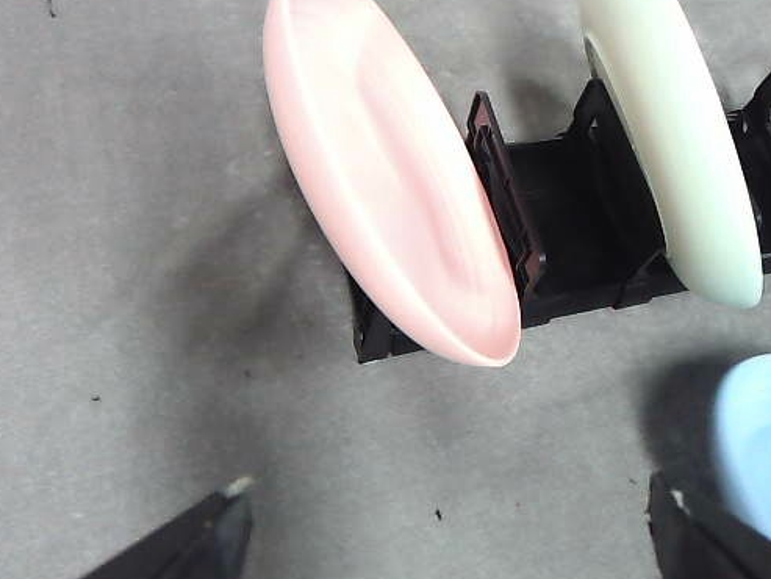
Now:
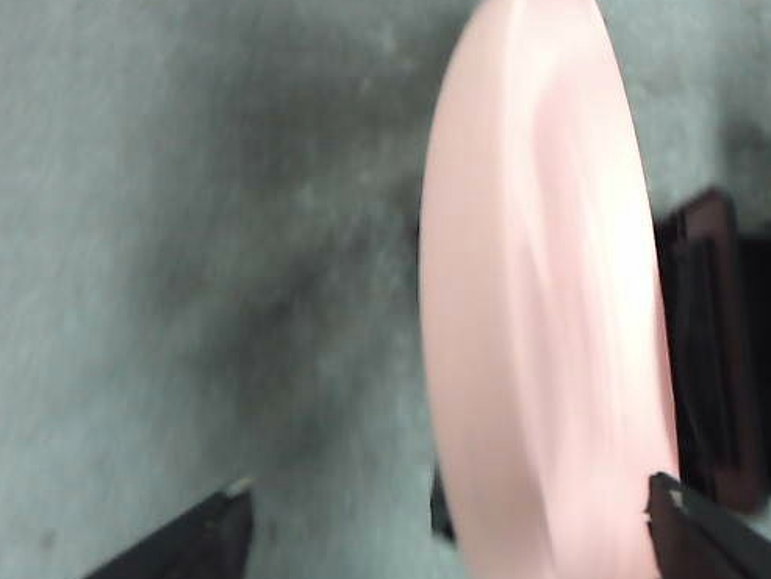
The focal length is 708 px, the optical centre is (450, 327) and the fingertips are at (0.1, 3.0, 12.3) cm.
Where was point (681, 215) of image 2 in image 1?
[472, 125]
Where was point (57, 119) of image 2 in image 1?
[60, 152]
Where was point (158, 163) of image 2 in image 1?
[130, 166]
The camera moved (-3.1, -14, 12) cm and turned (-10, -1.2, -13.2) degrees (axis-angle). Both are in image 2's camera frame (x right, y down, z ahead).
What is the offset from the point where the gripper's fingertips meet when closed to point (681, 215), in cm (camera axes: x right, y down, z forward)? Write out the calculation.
In image 1: (472, 125)
Lens distortion: small
With the camera's turn undone = (472, 125) rotated by (10, 1.2, 13.2) degrees = (552, -3)
Shift in y = -3 - 215 = -218 px
Pixels from centre = -3 - 327 = -330 px
Depth = (focal length · move down - pixels from centre · move ahead) / shift = (708 · (-14) - (-330) · 12) / (-218) = (-9912 - (-3960)) / (-218) = -5952 / (-218) = 27.3 cm
Right of the camera = (x - centre x) · depth / focal length = (681 - 450) · 27.3 / 708 = 8.9 cm
Down from the camera = (y - centre y) · depth / focal length = (215 - 327) · 27.3 / 708 = -4.3 cm
From the fingertips = (right, down, depth) - fingertips = (8.9, -4.3, 27.3) - (0.1, 3.0, 12.3) = (8.8, -7.3, 15.0) cm
If I closed now, would that point be between the fingertips? no
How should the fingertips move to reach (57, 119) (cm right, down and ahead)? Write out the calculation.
In image 1: (60, 152)
Lens distortion: small
With the camera's turn undone = (60, 152) rotated by (10, 1.2, 13.2) degrees = (119, -73)
Shift in y = -73 - 119 = -192 px
Pixels from centre = -73 - 327 = -400 px
Depth = (focal length · move down - pixels from centre · move ahead) / shift = (708 · (-14) - (-400) · 12) / (-192) = (-9912 - (-4800)) / (-192) = -5112 / (-192) = 26.6 cm
Right of the camera = (x - centre x) · depth / focal length = (57 - 450) · 26.6 / 708 = -14.8 cm
Down from the camera = (y - centre y) · depth / focal length = (119 - 327) · 26.6 / 708 = -7.8 cm
From the fingertips = (right, down, depth) - fingertips = (-14.8, -7.8, 26.6) - (0.1, 3.0, 12.3) = (-14.9, -10.8, 14.3) cm
If I closed now, would that point be between the fingertips? no
